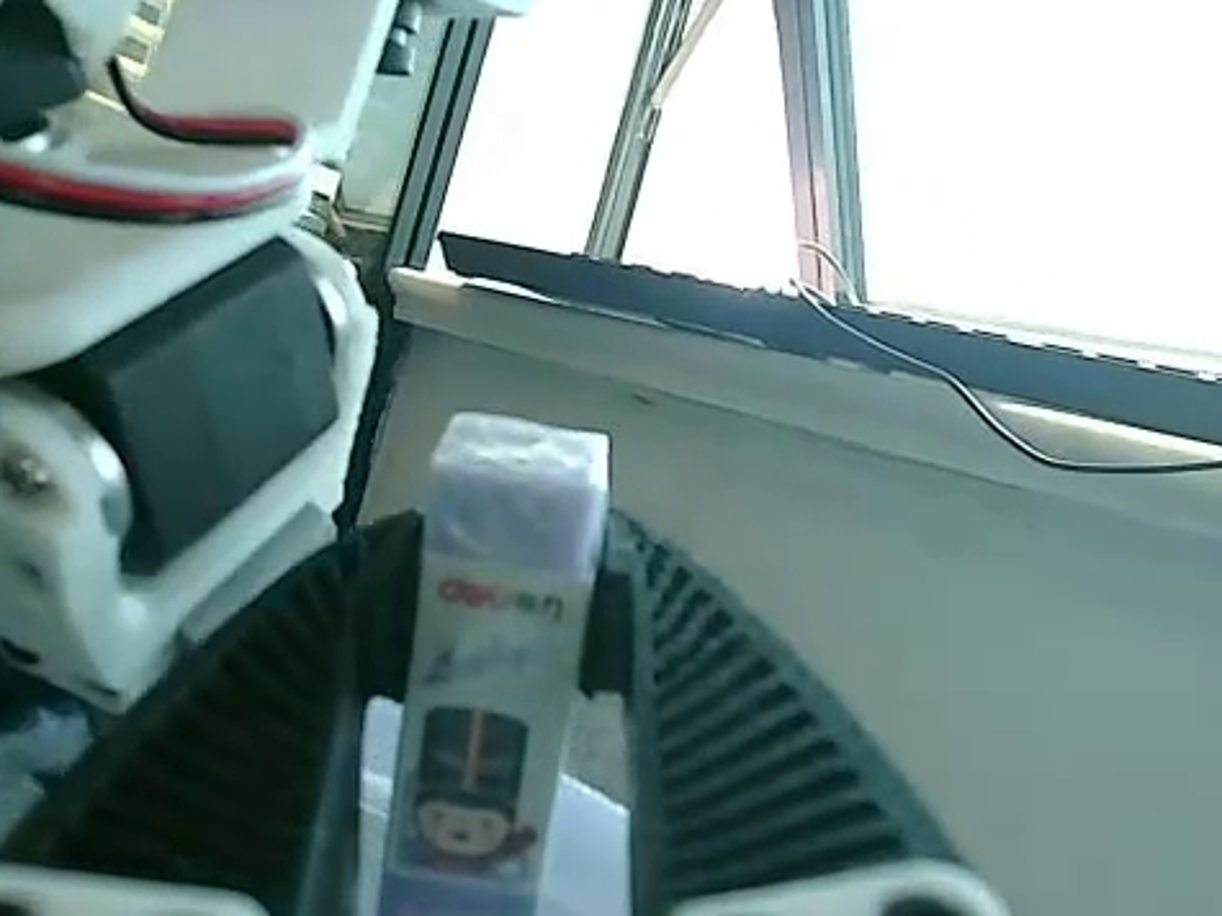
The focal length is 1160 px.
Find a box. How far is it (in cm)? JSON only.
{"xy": [487, 708], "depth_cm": 11.7}
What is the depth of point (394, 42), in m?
0.180
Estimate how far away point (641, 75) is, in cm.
83.2
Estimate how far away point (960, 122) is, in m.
0.880
